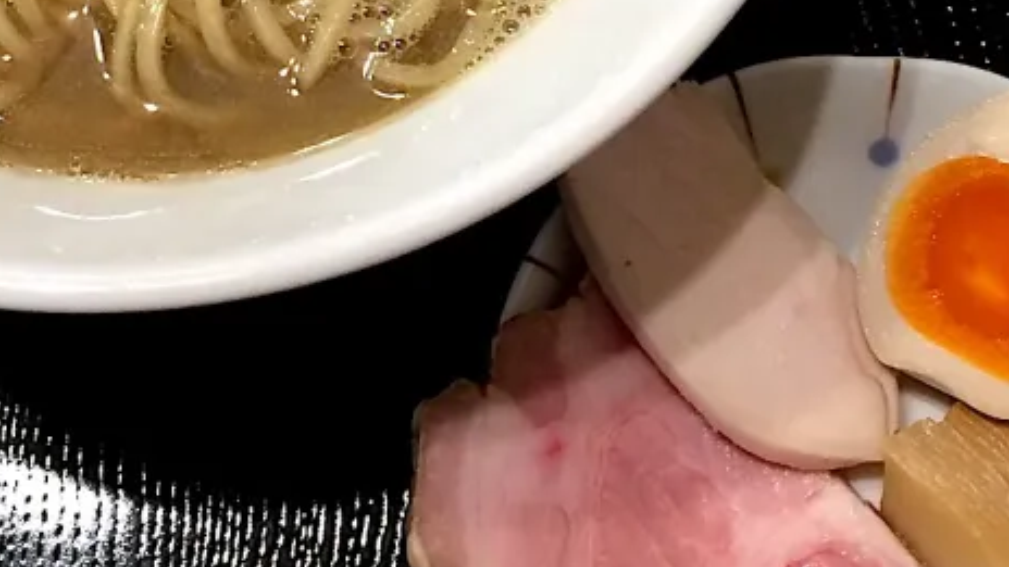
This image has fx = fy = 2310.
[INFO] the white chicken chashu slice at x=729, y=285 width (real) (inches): 1.3
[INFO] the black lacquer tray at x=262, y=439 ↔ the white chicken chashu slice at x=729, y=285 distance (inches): 3.2
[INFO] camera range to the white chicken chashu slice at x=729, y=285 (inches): 14.8
